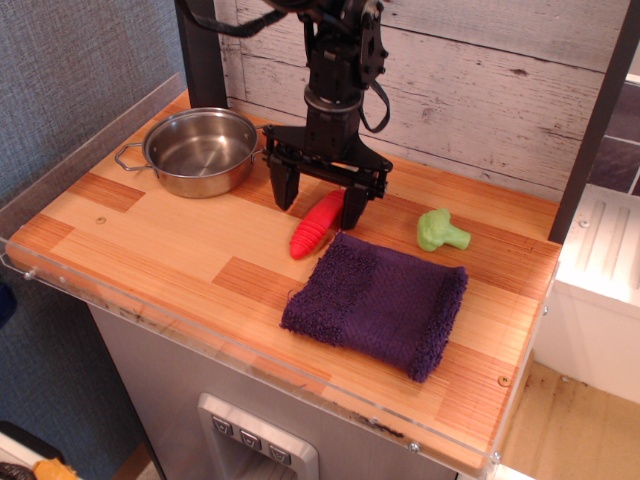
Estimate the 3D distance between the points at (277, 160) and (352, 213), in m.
0.070
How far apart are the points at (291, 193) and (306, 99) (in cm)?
10.4
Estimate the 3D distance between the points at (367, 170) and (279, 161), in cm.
6.7
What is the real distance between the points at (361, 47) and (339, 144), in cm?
7.9
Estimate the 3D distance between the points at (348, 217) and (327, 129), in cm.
7.7
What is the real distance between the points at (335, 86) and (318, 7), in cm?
7.9
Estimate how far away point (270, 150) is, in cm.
47.3
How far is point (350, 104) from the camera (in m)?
0.414
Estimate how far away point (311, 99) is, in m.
0.414
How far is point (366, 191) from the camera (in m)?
0.450
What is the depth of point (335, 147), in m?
0.437
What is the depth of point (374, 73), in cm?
41.1
